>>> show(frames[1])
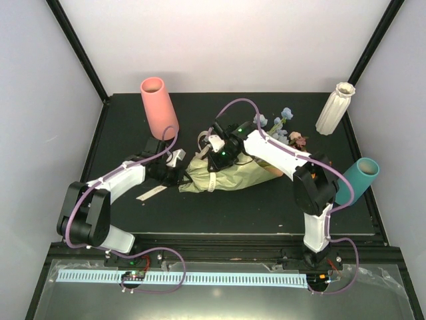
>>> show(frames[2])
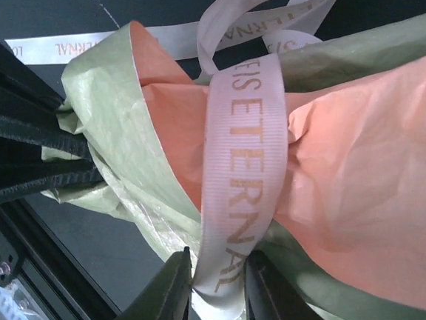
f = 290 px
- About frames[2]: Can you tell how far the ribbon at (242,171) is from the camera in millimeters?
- 74 mm
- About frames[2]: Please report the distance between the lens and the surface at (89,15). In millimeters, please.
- 238 mm
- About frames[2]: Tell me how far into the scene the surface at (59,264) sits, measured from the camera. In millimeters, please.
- 307 mm
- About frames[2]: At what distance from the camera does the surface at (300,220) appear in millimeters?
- 83 mm
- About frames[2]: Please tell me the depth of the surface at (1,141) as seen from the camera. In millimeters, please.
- 140 mm
